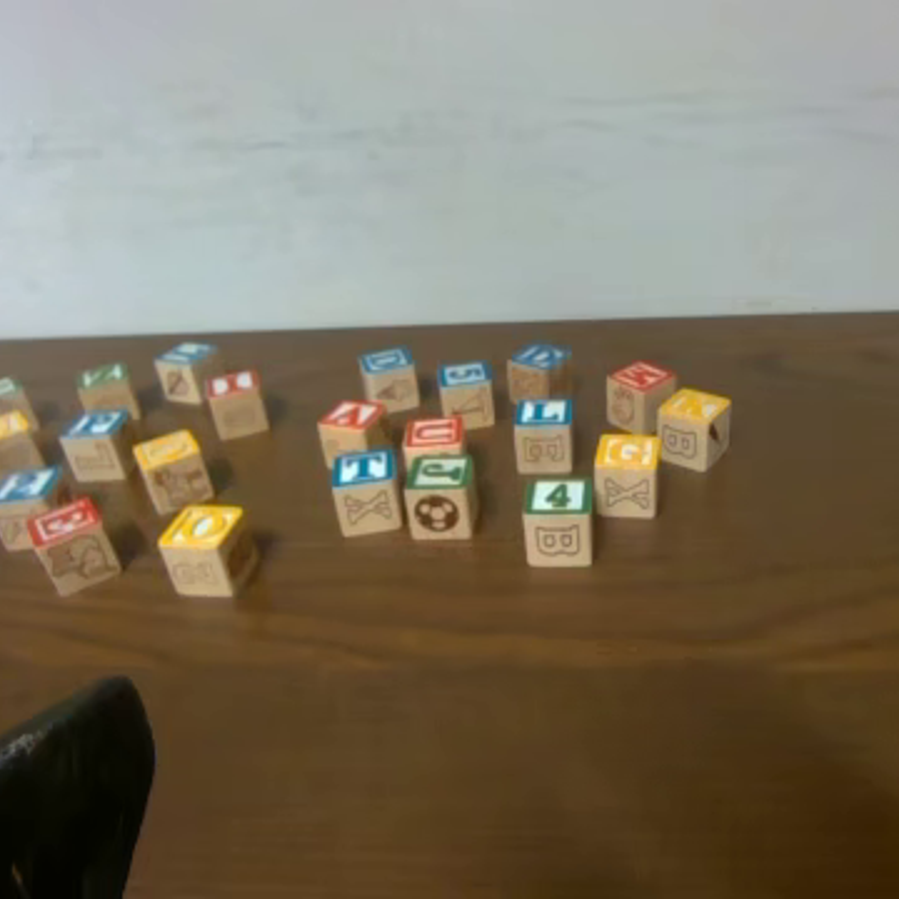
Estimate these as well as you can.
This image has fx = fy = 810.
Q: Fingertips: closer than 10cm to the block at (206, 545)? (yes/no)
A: no
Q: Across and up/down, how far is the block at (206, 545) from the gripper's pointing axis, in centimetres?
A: left 15.0cm, down 11.7cm
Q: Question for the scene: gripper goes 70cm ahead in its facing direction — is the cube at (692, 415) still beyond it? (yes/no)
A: no
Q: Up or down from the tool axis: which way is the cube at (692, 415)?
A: down
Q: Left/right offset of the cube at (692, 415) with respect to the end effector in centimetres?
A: right 7.6cm
